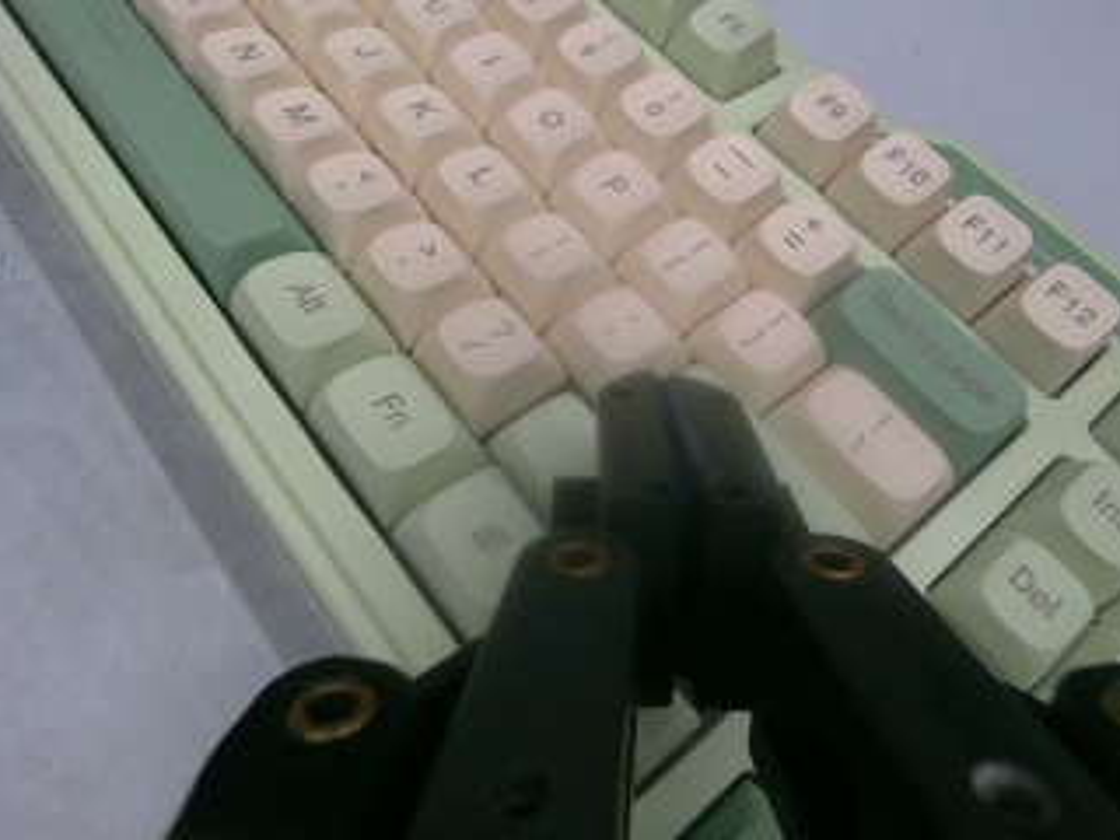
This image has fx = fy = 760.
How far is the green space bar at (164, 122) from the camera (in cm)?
12.8
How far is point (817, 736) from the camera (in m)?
0.063
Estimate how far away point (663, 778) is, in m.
0.092
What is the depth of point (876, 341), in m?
0.124
